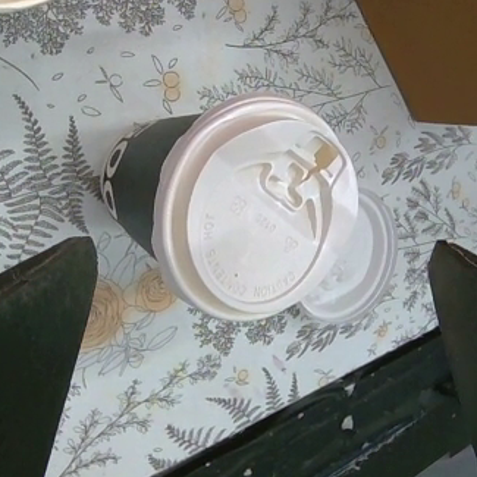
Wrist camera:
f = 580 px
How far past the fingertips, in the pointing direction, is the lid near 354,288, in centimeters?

12.1 cm

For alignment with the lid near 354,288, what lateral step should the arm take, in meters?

0.060 m to the right

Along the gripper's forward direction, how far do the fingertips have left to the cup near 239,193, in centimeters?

5.3 cm

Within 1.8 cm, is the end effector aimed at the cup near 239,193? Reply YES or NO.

NO

